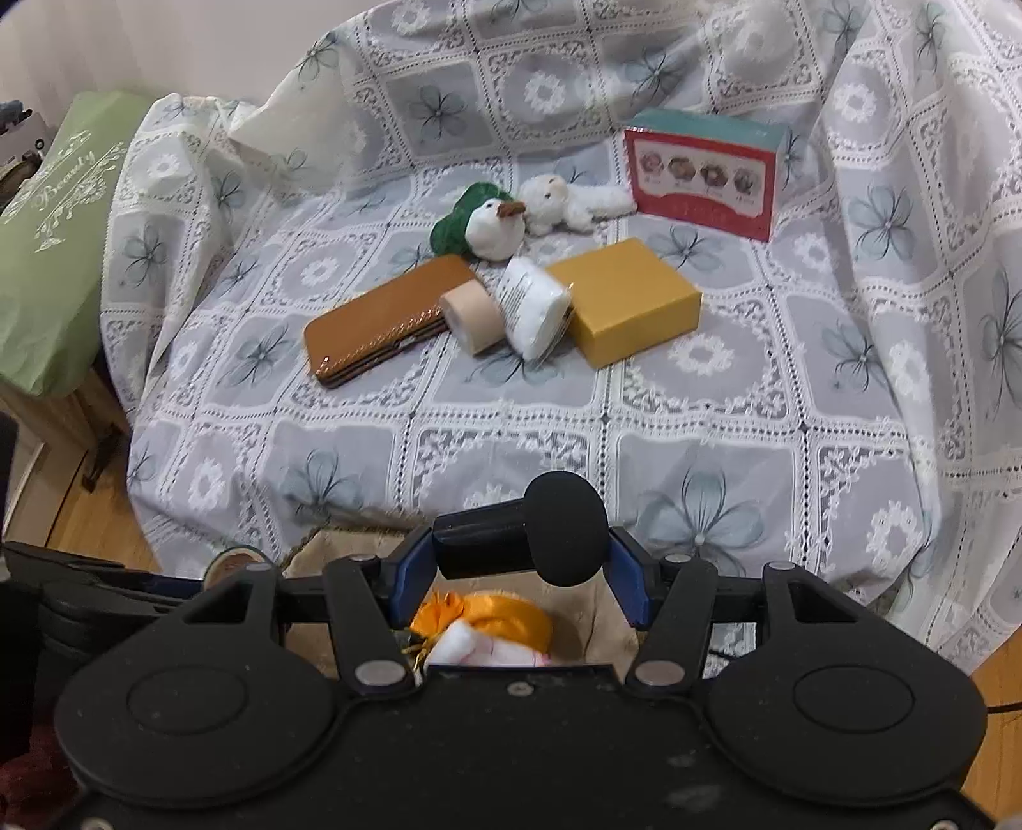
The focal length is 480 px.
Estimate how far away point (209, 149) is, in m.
0.448
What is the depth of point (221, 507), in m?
0.309
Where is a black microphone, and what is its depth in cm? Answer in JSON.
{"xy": [537, 530], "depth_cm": 12.9}
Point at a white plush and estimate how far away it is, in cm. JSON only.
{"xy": [566, 202], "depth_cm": 40.3}
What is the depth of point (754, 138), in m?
0.308
